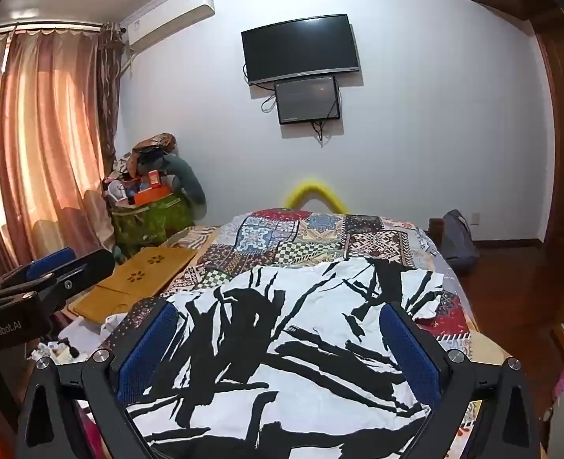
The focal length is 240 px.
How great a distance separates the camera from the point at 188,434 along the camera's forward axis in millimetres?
174

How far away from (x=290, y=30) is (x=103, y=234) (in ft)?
6.680

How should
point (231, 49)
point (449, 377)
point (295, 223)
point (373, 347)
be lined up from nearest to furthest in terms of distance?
point (449, 377) → point (373, 347) → point (295, 223) → point (231, 49)

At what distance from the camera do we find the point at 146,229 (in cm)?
158.7

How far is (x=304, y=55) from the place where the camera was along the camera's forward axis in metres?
1.259

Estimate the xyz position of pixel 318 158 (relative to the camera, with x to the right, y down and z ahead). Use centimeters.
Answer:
(24.8, -47.9, 158.9)

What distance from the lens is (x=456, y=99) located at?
1.159 meters

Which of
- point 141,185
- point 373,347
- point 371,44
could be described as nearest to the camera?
point 373,347

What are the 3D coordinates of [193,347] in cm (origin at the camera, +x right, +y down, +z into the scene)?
(-15.8, 21.1, 37.9)

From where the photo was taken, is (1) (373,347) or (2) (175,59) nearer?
(1) (373,347)

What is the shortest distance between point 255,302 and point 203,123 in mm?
1627

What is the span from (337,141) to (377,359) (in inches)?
57.17

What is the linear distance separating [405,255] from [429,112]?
3.966 ft

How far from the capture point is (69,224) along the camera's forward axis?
4.075 ft

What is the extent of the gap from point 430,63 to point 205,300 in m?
1.849

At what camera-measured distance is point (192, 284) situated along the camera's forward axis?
69.0cm

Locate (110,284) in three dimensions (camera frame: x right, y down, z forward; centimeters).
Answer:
(-67.7, 21.3, 76.5)

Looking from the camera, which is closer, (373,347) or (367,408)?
(367,408)

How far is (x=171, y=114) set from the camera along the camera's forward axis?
66.93 inches

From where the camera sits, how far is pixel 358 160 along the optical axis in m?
1.524

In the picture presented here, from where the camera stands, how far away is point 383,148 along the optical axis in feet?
4.754

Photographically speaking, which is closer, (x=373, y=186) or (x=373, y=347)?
(x=373, y=347)

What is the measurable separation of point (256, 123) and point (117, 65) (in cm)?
160.2
